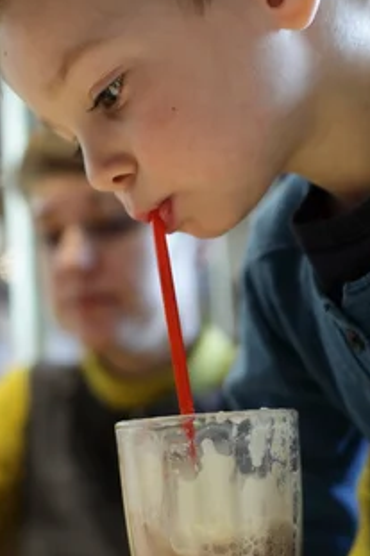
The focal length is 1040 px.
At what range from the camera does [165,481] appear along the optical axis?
22.0 inches

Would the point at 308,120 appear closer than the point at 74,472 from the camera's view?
Yes

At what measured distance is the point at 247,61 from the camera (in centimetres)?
65

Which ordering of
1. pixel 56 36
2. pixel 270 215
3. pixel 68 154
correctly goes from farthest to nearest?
1. pixel 68 154
2. pixel 270 215
3. pixel 56 36

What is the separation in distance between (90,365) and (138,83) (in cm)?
113

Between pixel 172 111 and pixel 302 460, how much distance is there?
373mm

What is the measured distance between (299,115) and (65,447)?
1.10 m

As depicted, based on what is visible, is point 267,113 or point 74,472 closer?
point 267,113

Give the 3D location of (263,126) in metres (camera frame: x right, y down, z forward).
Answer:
(0.05, -0.10, 0.66)

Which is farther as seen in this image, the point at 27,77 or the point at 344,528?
the point at 344,528

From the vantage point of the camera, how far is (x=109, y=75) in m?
0.64

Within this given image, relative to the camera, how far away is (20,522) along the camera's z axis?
5.78 feet

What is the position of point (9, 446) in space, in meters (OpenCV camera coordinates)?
(-0.29, 0.28, 1.71)

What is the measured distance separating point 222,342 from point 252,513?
45.8 inches

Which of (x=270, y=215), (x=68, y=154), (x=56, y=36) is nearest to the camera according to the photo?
(x=56, y=36)

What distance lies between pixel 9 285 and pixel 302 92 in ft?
6.85

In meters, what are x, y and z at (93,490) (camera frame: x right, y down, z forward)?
(-0.14, 0.34, 1.64)

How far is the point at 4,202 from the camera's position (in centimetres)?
270

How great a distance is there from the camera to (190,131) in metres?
0.64

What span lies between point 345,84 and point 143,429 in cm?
28

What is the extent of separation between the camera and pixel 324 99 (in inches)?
27.5

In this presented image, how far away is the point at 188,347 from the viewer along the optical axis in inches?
66.1

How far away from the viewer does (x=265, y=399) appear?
89 cm
